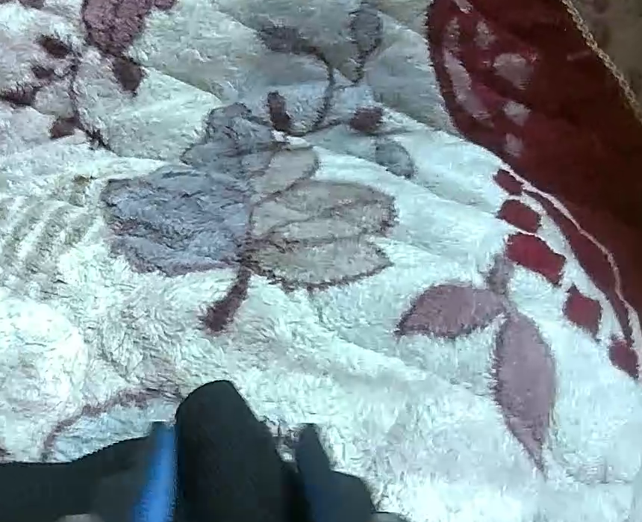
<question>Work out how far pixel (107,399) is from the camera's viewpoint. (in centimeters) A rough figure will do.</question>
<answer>13 centimeters</answer>
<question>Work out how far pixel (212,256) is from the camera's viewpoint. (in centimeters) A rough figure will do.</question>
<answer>17 centimeters</answer>
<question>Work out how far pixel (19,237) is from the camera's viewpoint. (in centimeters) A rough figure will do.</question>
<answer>18 centimeters</answer>
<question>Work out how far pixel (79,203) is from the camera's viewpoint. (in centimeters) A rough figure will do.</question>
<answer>20 centimeters</answer>
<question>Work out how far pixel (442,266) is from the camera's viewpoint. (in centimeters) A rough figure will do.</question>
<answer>18 centimeters</answer>
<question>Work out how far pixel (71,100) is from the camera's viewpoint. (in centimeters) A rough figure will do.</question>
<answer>21 centimeters</answer>
